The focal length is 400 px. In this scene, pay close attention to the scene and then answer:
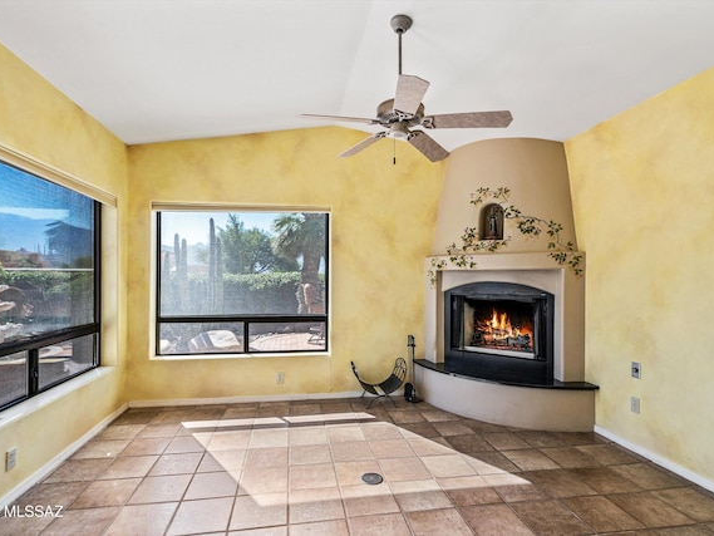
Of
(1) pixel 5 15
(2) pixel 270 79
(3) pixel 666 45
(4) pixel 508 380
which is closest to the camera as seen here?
(1) pixel 5 15

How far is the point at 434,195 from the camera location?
4.52 m

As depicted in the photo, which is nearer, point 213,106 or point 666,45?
point 666,45

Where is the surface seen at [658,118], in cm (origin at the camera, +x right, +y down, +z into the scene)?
(220, -109, 295)

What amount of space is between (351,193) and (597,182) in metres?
2.34

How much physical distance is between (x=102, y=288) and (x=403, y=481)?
10.5 ft

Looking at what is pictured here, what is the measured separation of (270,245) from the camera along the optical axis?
4386 millimetres

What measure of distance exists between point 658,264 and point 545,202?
1103mm

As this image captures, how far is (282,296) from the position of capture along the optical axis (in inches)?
174

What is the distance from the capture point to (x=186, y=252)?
14.0ft

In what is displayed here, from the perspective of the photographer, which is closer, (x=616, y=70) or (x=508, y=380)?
(x=616, y=70)

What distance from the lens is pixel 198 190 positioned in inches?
163

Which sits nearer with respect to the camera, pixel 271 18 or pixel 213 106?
pixel 271 18

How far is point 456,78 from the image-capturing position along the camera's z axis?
118 inches

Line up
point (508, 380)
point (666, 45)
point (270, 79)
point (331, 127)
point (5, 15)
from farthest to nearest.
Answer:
1. point (331, 127)
2. point (508, 380)
3. point (270, 79)
4. point (666, 45)
5. point (5, 15)

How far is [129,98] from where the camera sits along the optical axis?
3077mm

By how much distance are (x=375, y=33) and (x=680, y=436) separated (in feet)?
11.2

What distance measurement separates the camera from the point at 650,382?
119 inches

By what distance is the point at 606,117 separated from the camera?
132 inches

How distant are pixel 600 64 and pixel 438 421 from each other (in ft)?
10.2

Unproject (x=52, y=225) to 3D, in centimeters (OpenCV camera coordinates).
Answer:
(-232, -32, 304)

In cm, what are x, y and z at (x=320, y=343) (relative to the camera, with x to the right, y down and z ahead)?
(-41, 84, 448)

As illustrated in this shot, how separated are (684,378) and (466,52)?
267 cm
